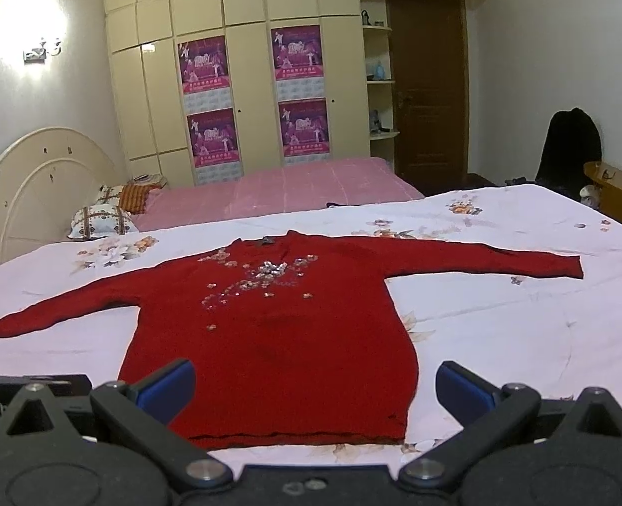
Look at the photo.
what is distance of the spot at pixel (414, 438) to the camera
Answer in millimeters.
Roughly 329 mm.
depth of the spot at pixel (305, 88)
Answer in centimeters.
Roughly 274 cm.
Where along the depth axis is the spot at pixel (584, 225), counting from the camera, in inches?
Roughly 26 in.
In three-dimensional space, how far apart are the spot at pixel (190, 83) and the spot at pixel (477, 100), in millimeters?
Roughly 2709 mm.
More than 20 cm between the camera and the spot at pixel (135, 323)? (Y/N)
Y.
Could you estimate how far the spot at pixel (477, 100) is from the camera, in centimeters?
Roughly 326 cm.
